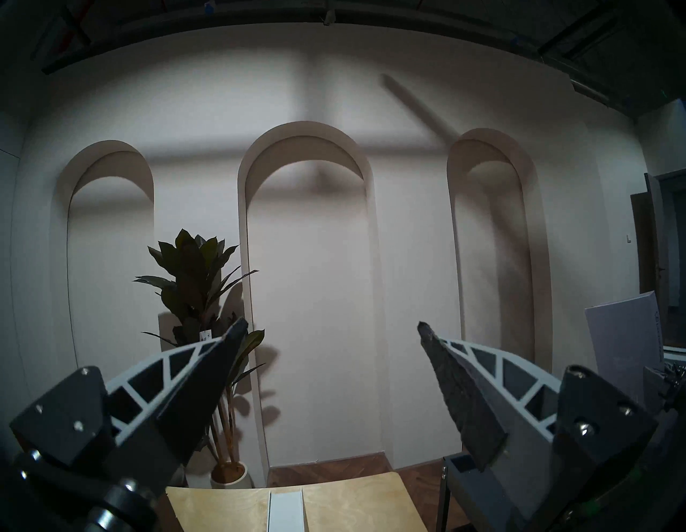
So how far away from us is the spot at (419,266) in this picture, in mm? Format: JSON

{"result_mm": 1565}

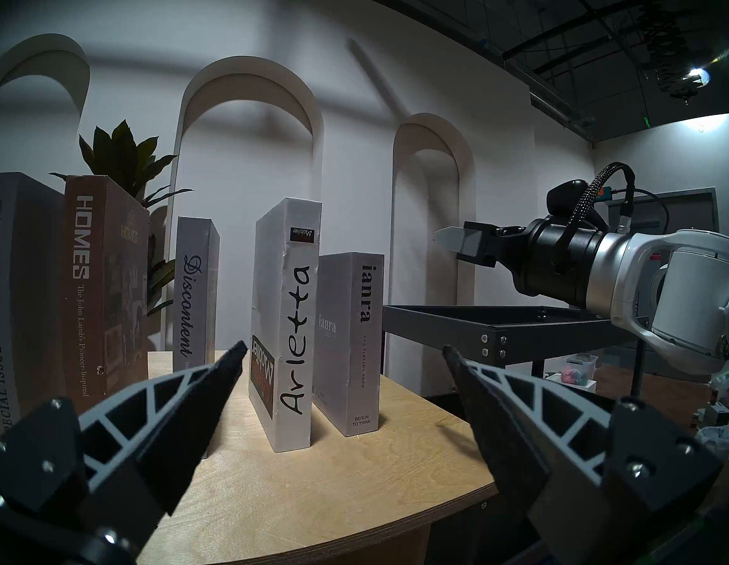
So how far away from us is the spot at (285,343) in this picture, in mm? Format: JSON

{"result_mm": 310}

